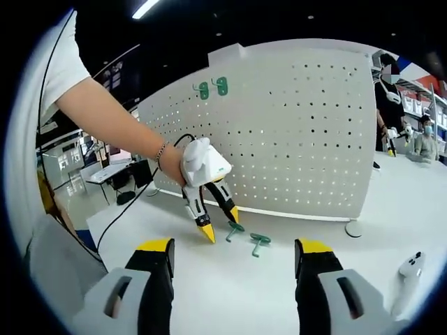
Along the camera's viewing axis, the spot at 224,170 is 24.5 centimetres out.
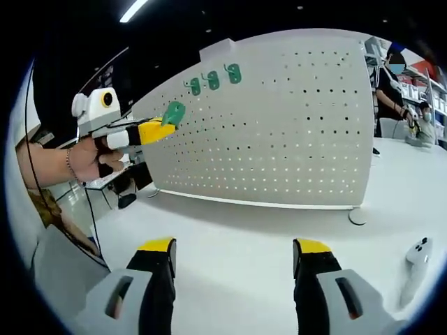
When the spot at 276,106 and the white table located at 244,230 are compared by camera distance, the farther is the white table located at 244,230.
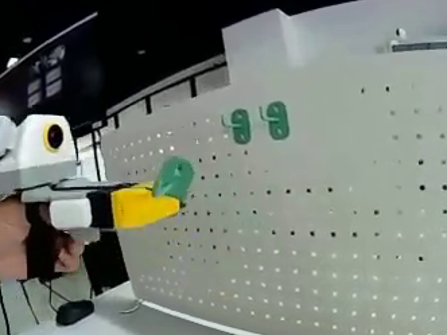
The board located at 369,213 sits 27.5 centimetres from the camera.
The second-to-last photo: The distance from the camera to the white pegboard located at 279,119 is 26.0 centimetres.
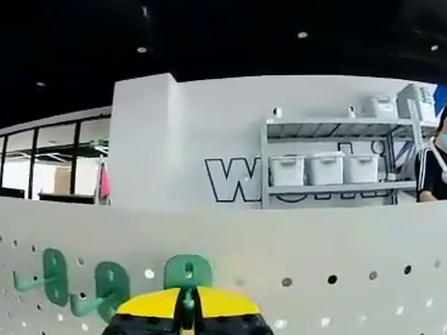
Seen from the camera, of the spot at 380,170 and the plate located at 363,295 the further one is the spot at 380,170.
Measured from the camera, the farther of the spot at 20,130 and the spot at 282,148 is the spot at 20,130.
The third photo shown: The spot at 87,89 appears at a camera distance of 69.2 centimetres.
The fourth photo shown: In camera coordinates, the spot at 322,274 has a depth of 12.4 centimetres.
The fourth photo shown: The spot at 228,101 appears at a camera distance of 278.5 centimetres.
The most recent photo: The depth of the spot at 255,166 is 262.1 centimetres.
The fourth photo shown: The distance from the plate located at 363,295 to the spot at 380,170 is 289.3 centimetres.
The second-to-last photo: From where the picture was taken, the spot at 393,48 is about 177.6 centimetres away.
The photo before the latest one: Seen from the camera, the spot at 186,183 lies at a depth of 20.2 centimetres.
